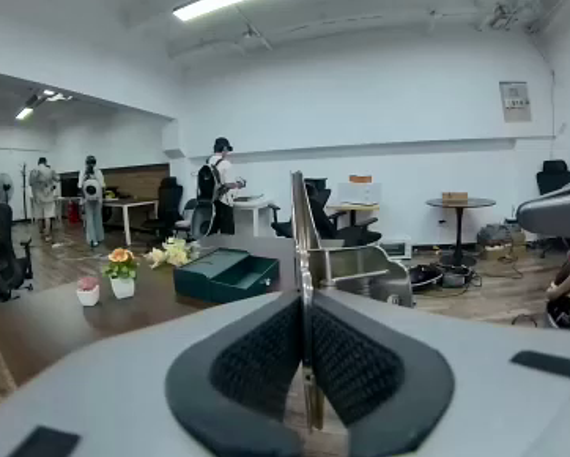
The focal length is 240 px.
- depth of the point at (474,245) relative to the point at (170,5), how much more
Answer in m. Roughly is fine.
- ~0.8 metres
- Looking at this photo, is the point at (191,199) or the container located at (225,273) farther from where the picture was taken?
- the point at (191,199)
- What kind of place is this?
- An office or workroom
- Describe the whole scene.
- The view looks out over a large white-walled room with desks, office chairs and a wooden floor, with parts of a gripper in the foreground. A dark green box and small potted flowers sit on a brown table to the left. Several people are standing further back, some of them wearing backpacks.
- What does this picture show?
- It shows a wide view of an office-like room with a gripper up close, a table holding flowers and a green box, and people in the background.
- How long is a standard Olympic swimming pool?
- A standard Olympic swimming pool is 50 metres long.
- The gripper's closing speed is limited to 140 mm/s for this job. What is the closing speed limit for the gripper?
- 140 mm/s
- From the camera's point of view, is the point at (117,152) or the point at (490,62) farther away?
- the point at (117,152)
